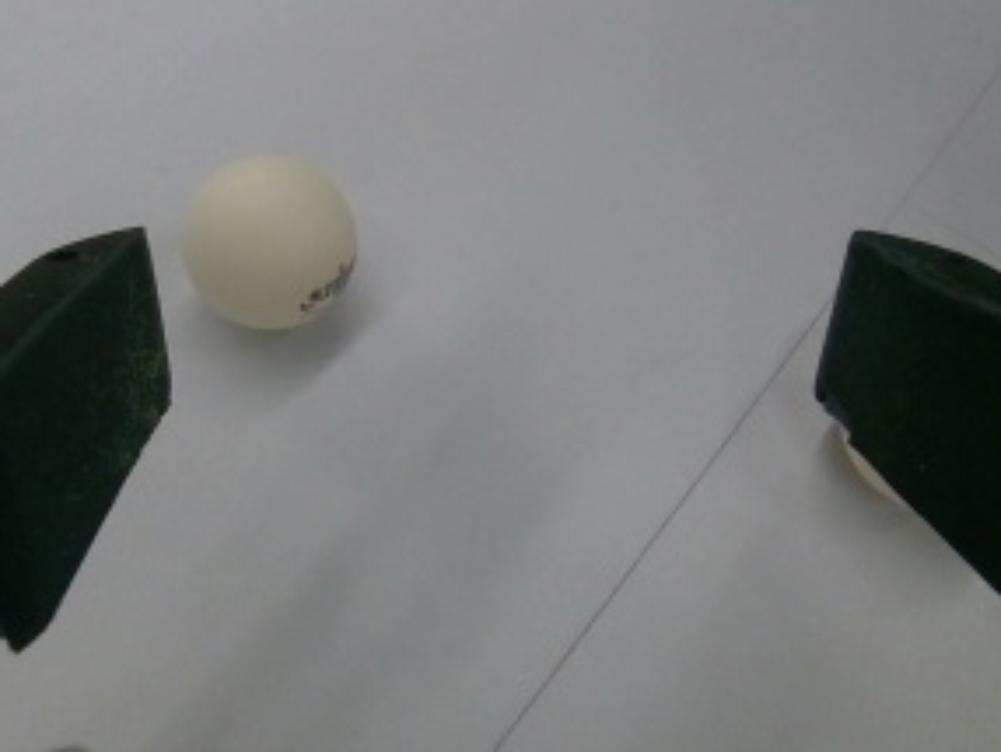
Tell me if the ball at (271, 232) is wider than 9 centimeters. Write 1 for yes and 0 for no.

0

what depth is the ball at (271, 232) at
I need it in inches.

6.4 inches.

